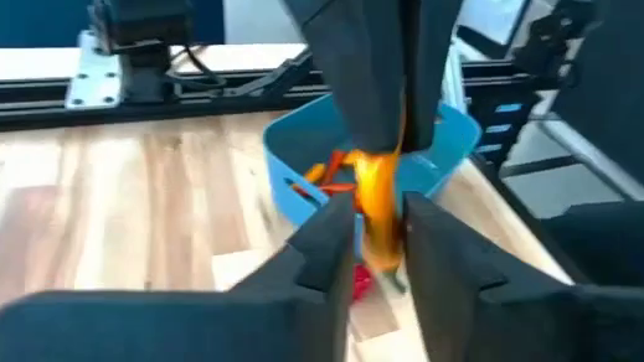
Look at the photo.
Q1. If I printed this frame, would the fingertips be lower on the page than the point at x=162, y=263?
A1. no

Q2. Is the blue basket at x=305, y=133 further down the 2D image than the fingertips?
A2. no

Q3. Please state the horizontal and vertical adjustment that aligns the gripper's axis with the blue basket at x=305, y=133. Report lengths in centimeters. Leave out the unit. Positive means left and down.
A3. [5.1, 7.5]

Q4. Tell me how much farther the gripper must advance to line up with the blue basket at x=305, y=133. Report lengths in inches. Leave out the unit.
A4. 11.4

